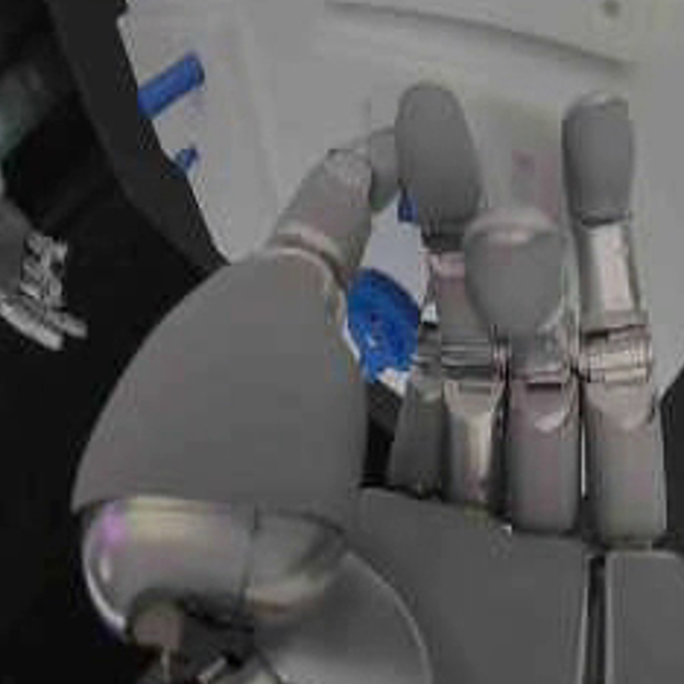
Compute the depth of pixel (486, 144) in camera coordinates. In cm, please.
11.9 cm.
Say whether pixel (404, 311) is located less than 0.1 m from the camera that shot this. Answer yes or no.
No.
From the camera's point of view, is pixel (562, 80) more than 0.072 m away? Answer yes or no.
Yes.
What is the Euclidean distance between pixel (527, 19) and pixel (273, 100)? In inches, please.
5.5 in.
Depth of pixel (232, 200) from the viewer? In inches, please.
12.1 in.
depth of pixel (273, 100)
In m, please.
0.192 m.
